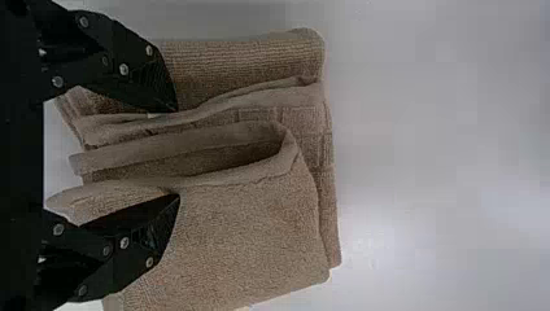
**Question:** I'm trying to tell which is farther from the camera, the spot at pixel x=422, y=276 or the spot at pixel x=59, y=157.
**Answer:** It would be the spot at pixel x=422, y=276.

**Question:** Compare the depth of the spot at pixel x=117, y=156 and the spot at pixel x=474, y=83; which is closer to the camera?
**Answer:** The spot at pixel x=117, y=156 is closer.

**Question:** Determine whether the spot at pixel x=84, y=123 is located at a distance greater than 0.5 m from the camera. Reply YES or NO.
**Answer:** NO

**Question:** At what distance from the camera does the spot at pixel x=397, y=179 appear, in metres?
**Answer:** Its depth is about 0.282 m.

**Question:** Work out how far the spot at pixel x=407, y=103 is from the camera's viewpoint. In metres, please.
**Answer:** It's about 0.257 m away.

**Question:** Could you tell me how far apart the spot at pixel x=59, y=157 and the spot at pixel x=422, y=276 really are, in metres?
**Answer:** They're about 0.391 m apart.

